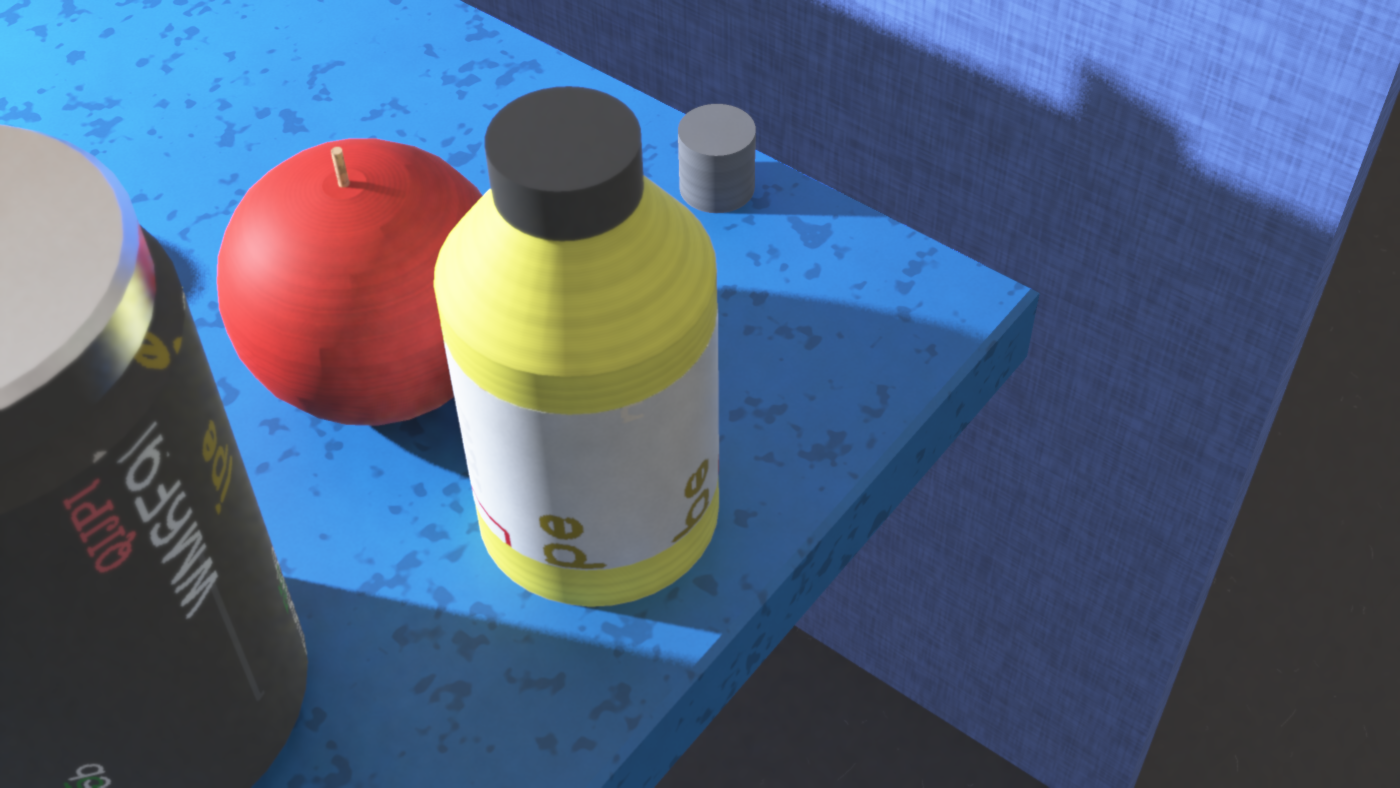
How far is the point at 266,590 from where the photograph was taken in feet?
1.146

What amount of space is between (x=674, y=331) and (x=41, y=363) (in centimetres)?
12.4

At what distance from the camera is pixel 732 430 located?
17.11 inches

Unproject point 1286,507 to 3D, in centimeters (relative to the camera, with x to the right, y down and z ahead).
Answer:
(46.6, 9.0, 137.5)

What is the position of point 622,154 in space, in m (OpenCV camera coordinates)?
(-0.015, -0.045, 0.326)

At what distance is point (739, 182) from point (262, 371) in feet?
0.475

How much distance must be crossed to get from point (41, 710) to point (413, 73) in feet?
0.873

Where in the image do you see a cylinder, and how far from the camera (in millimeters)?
(716, 158), 469 millimeters

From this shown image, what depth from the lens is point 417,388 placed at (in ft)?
1.333

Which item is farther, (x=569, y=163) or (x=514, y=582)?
(x=514, y=582)

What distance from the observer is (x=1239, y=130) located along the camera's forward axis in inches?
29.79

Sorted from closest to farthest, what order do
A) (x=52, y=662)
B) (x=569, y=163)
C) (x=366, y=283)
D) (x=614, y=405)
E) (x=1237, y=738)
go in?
(x=52, y=662) < (x=569, y=163) < (x=614, y=405) < (x=366, y=283) < (x=1237, y=738)

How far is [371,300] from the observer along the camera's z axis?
39.1 centimetres

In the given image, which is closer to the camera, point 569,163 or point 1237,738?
point 569,163

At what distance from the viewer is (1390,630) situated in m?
1.300

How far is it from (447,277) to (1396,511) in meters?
1.191

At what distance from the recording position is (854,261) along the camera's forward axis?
47.2 cm

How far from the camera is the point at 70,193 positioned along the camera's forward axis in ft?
0.951
